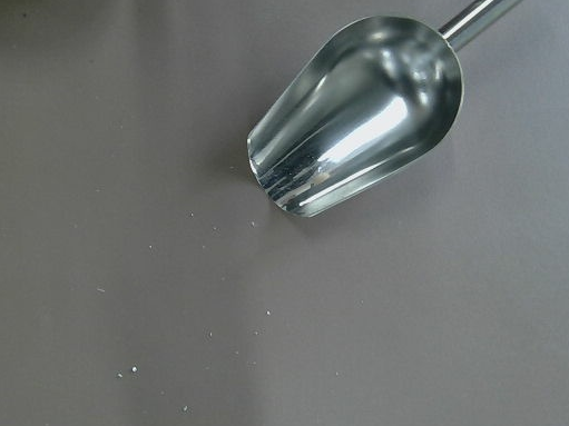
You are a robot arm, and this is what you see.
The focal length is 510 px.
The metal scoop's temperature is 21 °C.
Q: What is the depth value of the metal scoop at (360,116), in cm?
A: around 33.8 cm
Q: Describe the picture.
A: A shiny, empty metal scoop lies on a grey surface scattered with a few small pale crumbs.
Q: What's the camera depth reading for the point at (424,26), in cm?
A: around 32.1 cm
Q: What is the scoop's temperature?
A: The scoop's temperature is 21 °C.
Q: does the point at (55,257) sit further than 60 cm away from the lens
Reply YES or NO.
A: NO
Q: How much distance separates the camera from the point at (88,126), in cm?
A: around 37.3 cm
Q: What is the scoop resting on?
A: The scoop is on a plain grey surface.
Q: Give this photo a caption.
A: A shiny metal scoop on a grey surface with scattered specks.
